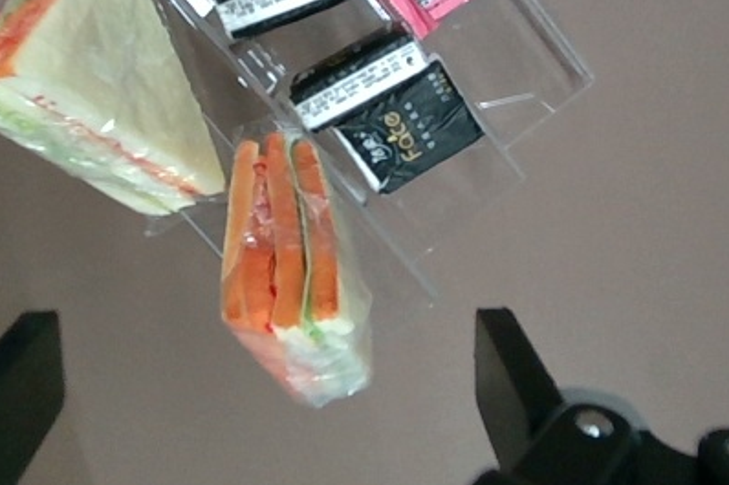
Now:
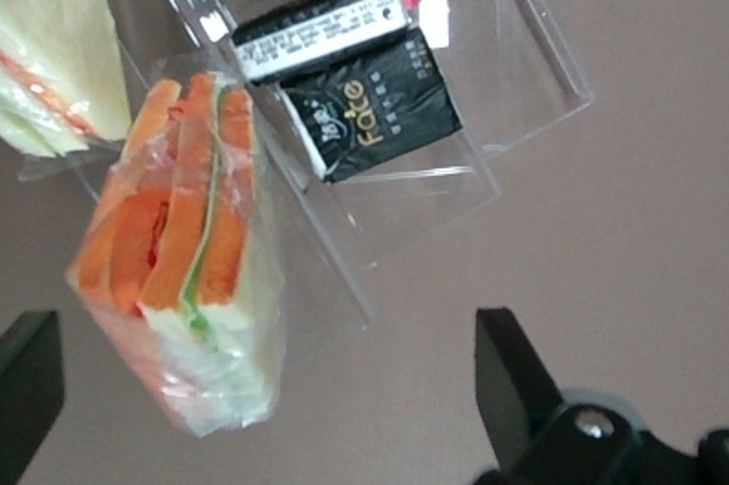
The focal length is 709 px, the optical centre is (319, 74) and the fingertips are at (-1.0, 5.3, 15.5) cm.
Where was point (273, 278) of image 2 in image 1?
[361, 291]
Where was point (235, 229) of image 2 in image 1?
[328, 260]
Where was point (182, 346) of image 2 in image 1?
[302, 348]
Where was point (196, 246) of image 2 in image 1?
[304, 278]
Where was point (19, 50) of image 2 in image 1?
[143, 150]
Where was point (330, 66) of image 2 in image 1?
[370, 105]
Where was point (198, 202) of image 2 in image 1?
[296, 243]
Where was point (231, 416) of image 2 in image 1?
[340, 389]
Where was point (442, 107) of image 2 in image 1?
[465, 120]
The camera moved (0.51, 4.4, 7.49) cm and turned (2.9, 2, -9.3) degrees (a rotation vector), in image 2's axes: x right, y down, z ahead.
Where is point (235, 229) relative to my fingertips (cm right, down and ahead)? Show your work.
Match in image 1: (328, 260)
Lens distortion: small
Corrected for the turn = (328, 260) rotated by (-2.9, -2, 9.3) degrees = (270, 296)
Shift in y = 296 - 229 = 67 px
Pixels from centre = 296 - 74 = 222 px
Depth = (focal length * move down - pixels from centre * move ahead) / shift = (709 * 4.4 - 222 * 7.49) / 67 = (3119.6 - 1662.78) / 67 = 1456.82 / 67 = 21.7 cm
Right of the camera = (x - centre x) * depth / focal length = (235 - 319) * 21.7 / 709 = -2.6 cm
Down from the camera = (y - centre y) * depth / focal length = (229 - 74) * 21.7 / 709 = 4.7 cm
From the fingertips = (right, down, depth) - fingertips = (-2.6, 4.7, 21.7) - (-1.0, 5.3, 15.5) = (-1.6, -0.6, 6.2) cm
Between the fingers? no
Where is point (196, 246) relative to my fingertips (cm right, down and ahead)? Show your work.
Match in image 1: (304, 278)
Lens distortion: small
Corrected for the turn = (304, 278) rotated by (-2.9, -2, 9.3) degrees = (243, 311)
Shift in y = 311 - 246 = 65 px
Pixels from centre = 311 - 74 = 237 px
Depth = (focal length * move down - pixels from centre * move ahead) / shift = (709 * 4.4 - 237 * 7.49) / 65 = (3119.6 - 1775.13) / 65 = 1344.47 / 65 = 20.7 cm
Right of the camera = (x - centre x) * depth / focal length = (196 - 319) * 20.7 / 709 = -3.6 cm
Down from the camera = (y - centre y) * depth / focal length = (246 - 74) * 20.7 / 709 = 5.0 cm
From the fingertips = (right, down, depth) - fingertips = (-3.6, 5.0, 20.7) - (-1.0, 5.3, 15.5) = (-2.6, -0.3, 5.2) cm
Between the fingers? no
